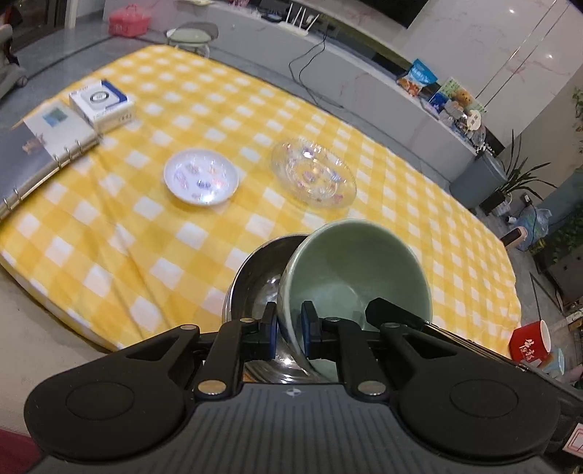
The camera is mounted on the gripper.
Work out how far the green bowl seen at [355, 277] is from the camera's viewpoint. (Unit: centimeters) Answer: 17.5 centimeters
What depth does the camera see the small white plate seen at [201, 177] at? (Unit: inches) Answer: 12.7 inches
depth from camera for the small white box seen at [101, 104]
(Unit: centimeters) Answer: 28.0 centimeters
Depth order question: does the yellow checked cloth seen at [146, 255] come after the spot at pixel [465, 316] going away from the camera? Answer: nope
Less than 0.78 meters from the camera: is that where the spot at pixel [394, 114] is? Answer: nope
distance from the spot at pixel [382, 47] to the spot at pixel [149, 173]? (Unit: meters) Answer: 1.777 meters
